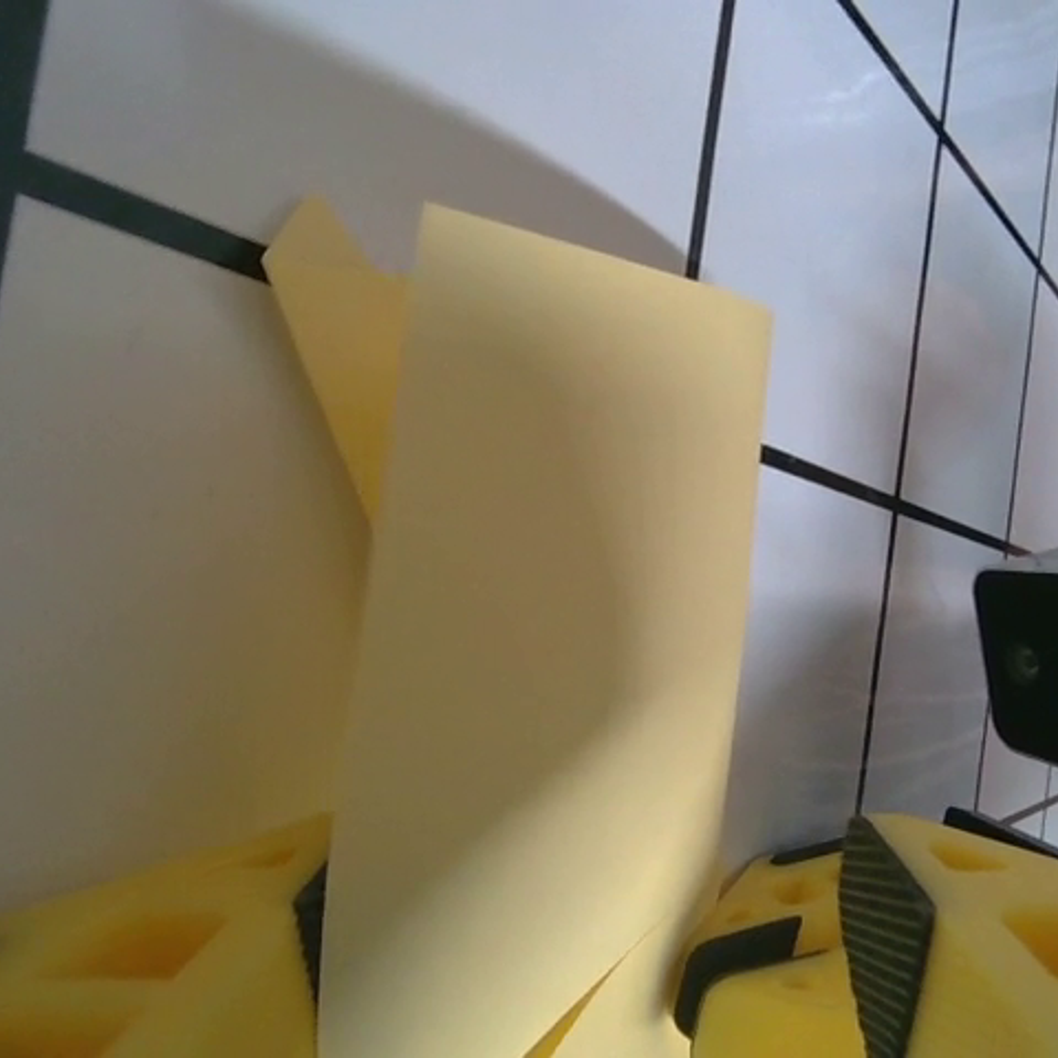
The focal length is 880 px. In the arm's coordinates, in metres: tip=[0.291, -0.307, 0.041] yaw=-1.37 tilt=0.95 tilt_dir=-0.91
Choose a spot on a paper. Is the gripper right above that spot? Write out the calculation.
Paper: pixel (347, 309)
Going straight down, the gripper lands at: (421, 779)
Error right in the image ≈ -0.012 m
Error up in the image ≈ 0.058 m
Image right, in the arm's axes = (cos(yaw), sin(yaw)) = (cos(-1.37), sin(-1.37)) = (0.199, -0.980)
Image up, in the arm's axes = (-sin(yaw), cos(yaw)) = (0.980, 0.199)
Move = error right × image right + error up × image up = -0.012 × (0.199, -0.980) + 0.058 × (0.980, 0.199) = (0.054, 0.023) m
Target = tip + move = (0.291, -0.307) + (0.054, 0.023) = (0.345, -0.284) m
Distance to move = √(0.054² + 0.023²) = 0.059 m
Lined up (within 0.02 m)? 0.059 ≥ 0.02, so no
